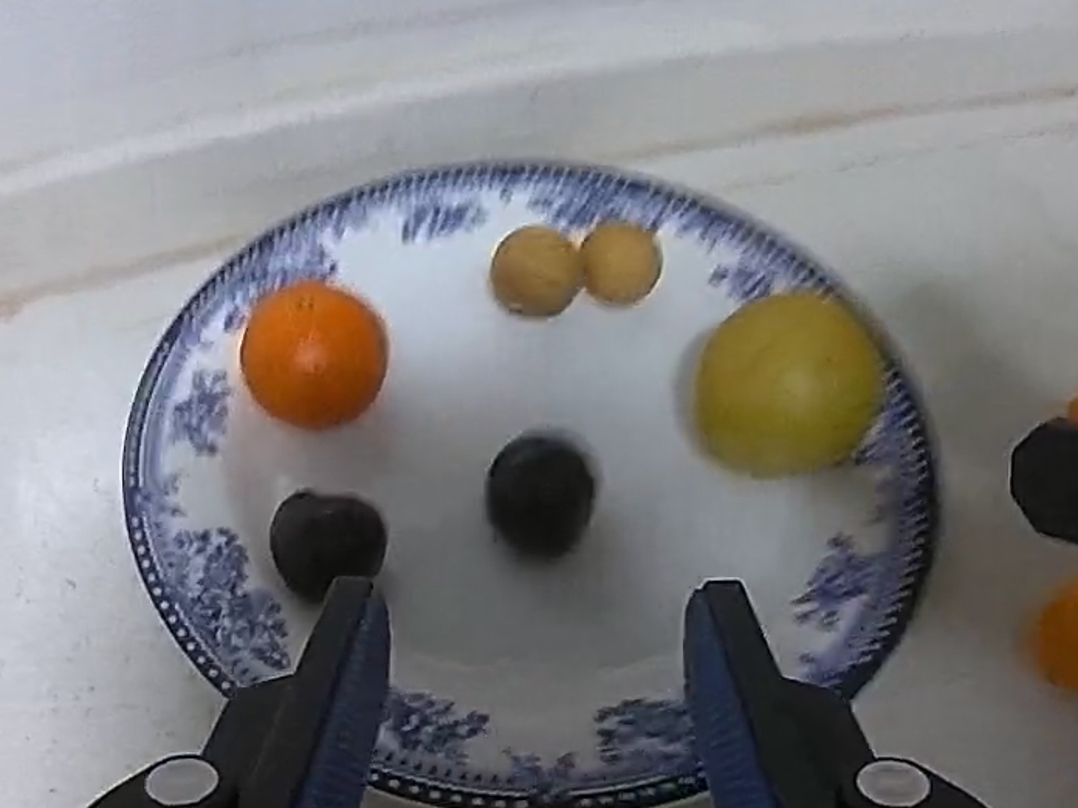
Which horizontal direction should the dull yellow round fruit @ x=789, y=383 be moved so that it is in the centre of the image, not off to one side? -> Left
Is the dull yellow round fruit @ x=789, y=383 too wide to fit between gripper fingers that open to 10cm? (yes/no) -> No
